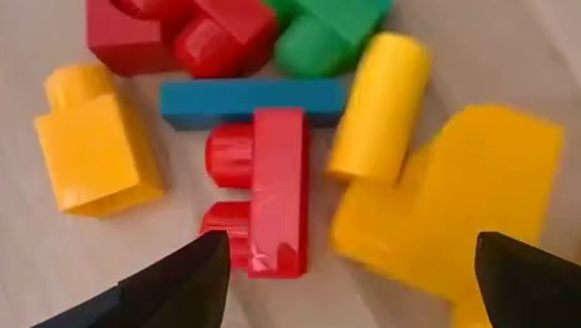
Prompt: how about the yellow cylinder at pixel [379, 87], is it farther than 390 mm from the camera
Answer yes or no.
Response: No

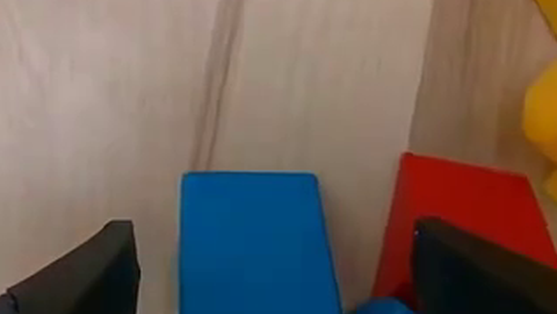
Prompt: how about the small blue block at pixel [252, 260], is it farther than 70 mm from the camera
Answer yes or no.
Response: Yes

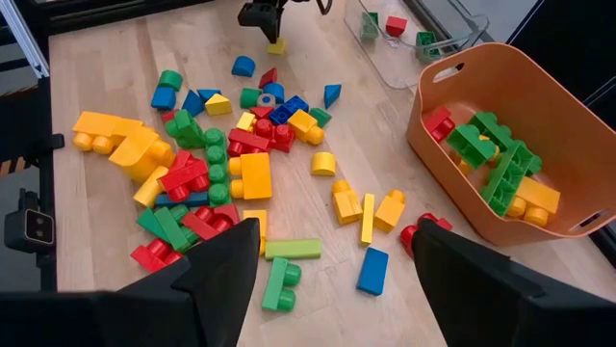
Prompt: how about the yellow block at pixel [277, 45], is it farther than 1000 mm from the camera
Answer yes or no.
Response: No

